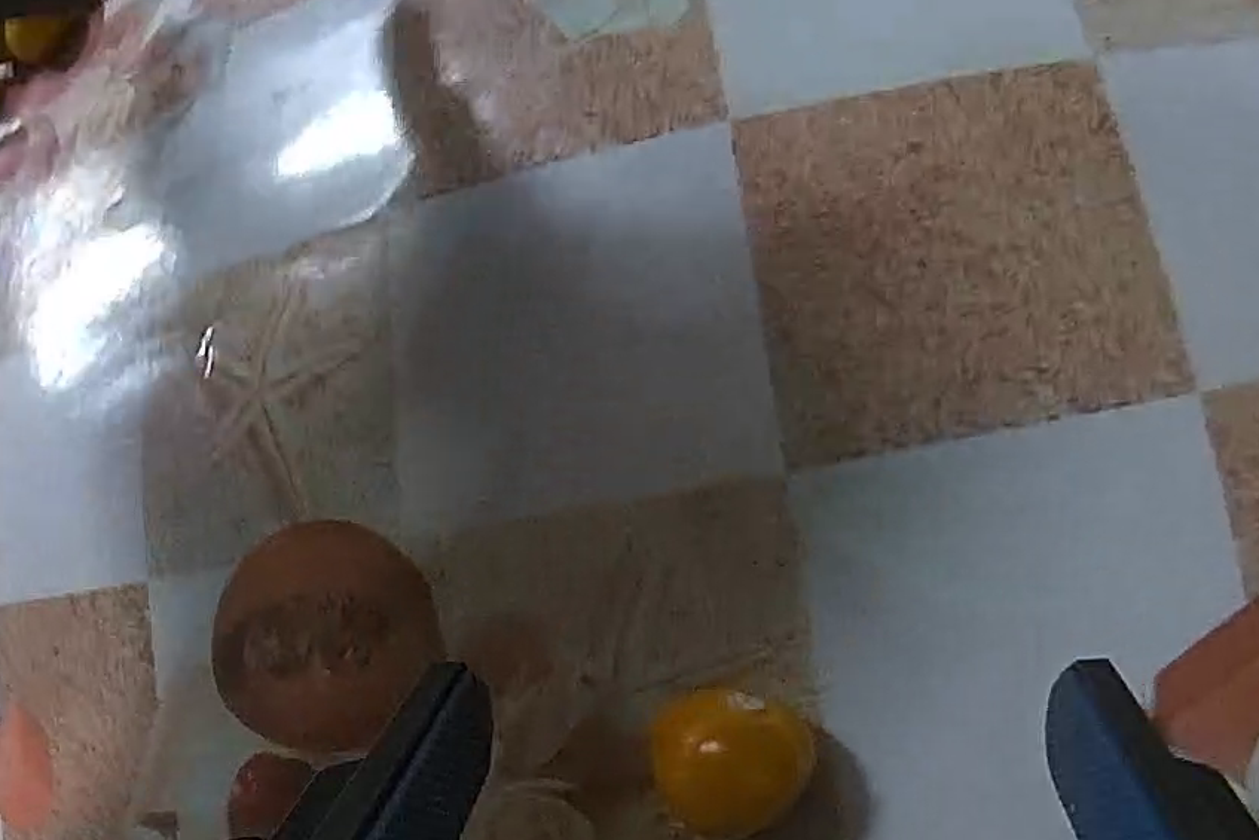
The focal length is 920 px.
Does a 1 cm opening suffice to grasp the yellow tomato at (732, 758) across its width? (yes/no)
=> No.
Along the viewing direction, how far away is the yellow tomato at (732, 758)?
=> 11.6 cm.
